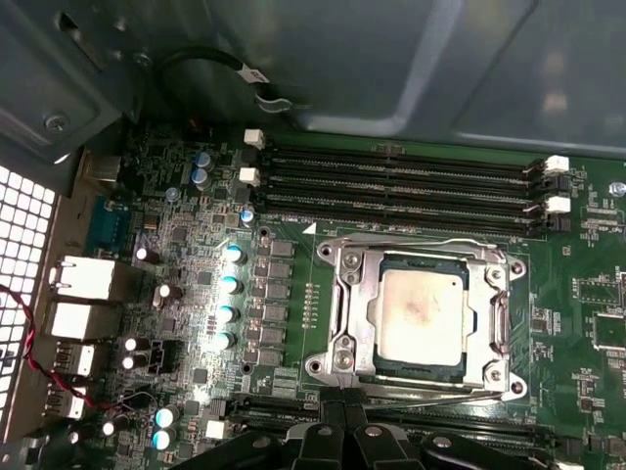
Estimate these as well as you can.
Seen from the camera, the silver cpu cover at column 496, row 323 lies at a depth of 17.9 centimetres.
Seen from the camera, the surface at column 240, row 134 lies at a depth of 20.8 centimetres.
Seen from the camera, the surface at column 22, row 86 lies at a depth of 11.9 centimetres.
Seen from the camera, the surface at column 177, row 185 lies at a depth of 20.2 centimetres.
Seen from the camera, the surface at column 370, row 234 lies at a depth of 19.5 centimetres.
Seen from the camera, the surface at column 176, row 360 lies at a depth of 18.5 centimetres.
